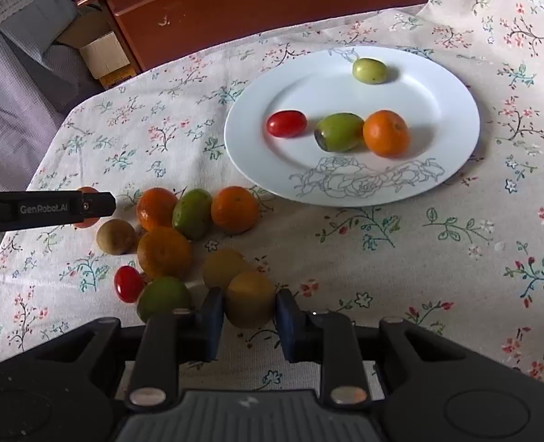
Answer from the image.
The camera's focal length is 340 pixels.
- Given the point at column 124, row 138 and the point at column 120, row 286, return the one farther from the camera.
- the point at column 124, row 138
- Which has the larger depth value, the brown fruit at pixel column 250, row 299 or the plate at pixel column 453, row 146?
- Looks like the plate.
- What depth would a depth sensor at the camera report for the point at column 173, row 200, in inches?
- I'd estimate 9.1 inches.
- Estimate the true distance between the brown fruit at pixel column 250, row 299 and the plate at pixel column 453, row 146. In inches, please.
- 6.7 inches or so.
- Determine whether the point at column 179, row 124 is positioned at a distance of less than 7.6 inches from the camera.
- No
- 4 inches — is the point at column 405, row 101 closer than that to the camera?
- No
